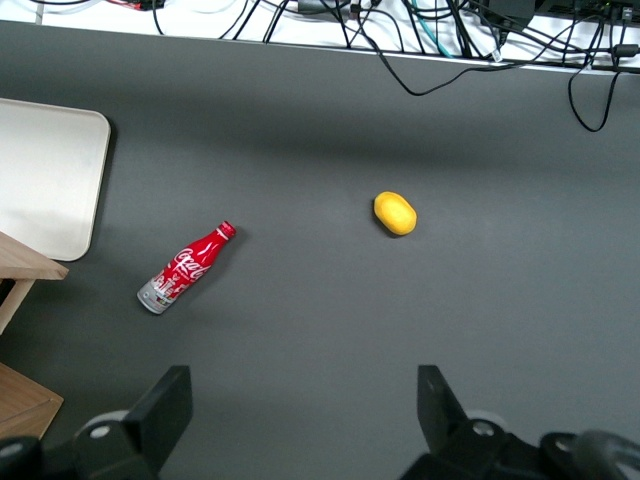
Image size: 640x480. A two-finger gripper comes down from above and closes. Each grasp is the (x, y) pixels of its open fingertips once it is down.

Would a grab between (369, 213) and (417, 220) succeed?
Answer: Yes

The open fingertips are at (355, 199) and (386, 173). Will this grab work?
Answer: No

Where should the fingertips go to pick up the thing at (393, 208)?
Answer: [[377, 226], [409, 200]]

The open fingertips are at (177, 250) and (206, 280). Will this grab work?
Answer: Yes

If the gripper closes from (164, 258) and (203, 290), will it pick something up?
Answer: Yes

